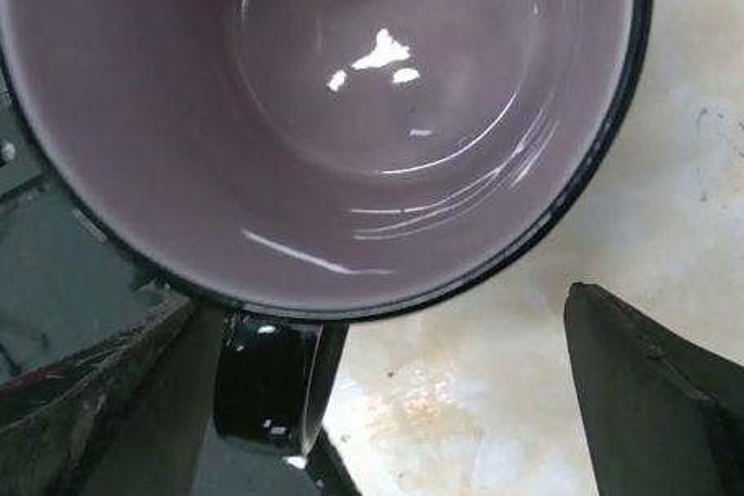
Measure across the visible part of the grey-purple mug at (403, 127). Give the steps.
Actual span ≈ 7.9 cm
Opposite edges: (23, 127), (617, 127)
Span in the image = 617 - 23 = 594 px
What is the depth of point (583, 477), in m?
0.19
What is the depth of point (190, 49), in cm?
12.5
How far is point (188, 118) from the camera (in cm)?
12.1
